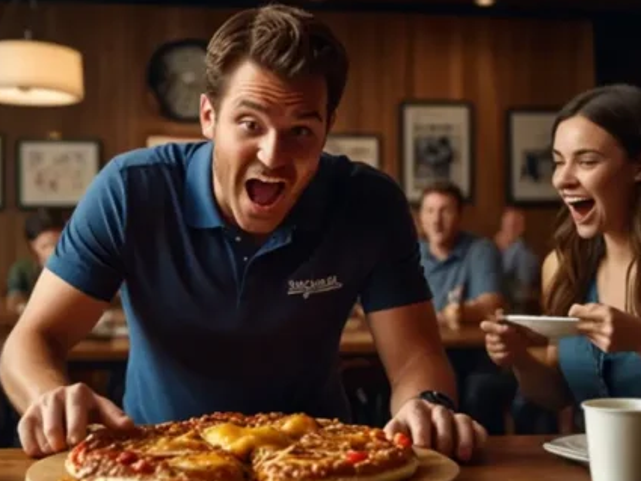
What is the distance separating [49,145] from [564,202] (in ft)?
18.4

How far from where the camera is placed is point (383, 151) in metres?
7.71

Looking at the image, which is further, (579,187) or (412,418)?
(579,187)

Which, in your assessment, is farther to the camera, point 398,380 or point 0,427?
point 0,427

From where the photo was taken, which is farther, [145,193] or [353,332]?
[353,332]

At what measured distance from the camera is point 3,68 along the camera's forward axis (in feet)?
15.4

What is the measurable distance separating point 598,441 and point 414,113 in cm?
655

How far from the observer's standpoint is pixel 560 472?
1511mm

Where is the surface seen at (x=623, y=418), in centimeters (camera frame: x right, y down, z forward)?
(38, 23, 131)

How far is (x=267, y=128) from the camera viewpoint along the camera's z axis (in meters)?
1.69

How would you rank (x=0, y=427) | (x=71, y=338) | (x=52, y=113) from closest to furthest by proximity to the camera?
(x=71, y=338) < (x=0, y=427) < (x=52, y=113)

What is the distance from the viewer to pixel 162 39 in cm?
737

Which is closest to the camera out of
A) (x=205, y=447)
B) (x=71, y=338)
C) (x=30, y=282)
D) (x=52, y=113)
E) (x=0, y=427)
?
(x=205, y=447)

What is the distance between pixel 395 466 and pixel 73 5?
6506mm

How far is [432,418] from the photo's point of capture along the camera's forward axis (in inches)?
63.5

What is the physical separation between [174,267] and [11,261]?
5688 mm

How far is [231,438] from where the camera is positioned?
143cm

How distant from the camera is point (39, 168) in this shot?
284 inches

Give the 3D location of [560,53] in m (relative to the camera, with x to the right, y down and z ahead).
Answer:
(1.88, -1.47, 8.03)

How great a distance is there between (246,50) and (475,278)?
3507 mm

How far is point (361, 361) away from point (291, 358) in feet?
8.01

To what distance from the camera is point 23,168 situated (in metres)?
7.20

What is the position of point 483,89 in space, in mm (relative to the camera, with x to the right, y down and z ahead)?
(1256, -1167, 7893)
